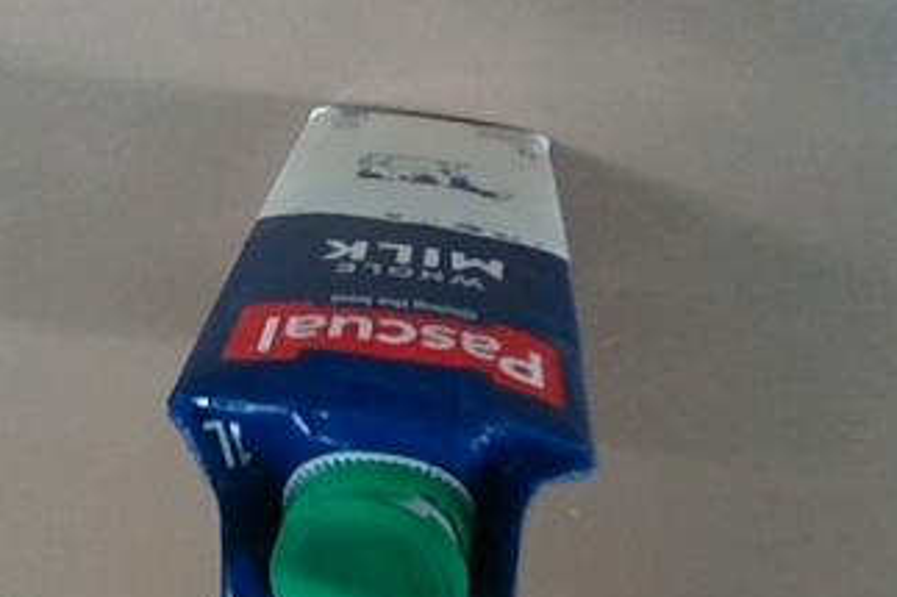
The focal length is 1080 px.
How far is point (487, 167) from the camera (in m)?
0.29
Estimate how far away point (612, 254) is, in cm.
35.7
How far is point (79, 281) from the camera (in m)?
0.37
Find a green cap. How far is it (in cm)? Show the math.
Pixel: (376, 531)
Opposite edges: (272, 585), (464, 570)
Size in the image = √((464 - 272)² + (585 - 570)²) = 193 px
True size ≈ 2.9 cm
Distance = focal length · true size / size in the image = 1080 · 2.9 / 193 = 16.2 cm
